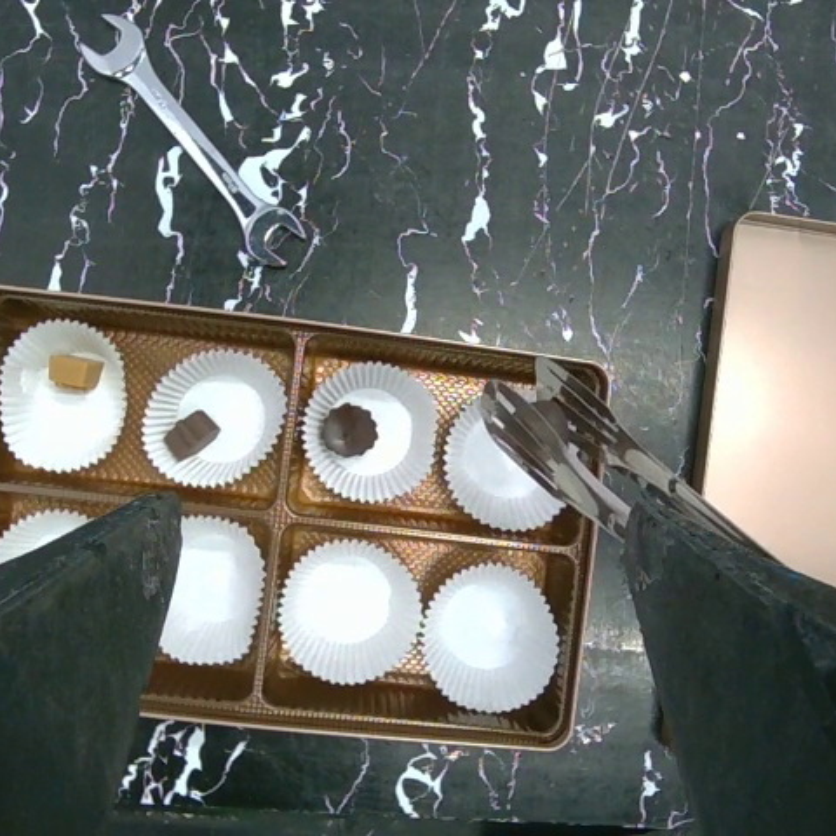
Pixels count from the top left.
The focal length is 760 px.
Tapping the brown compartmented box near [258, 692] on its left edge sends it which way, toward the centre or away from the centre of the image?
=> Toward the centre.
Would cropping away the left half of this picture keep the part of the brown compartmented box near [258, 692] in view?
=> No.
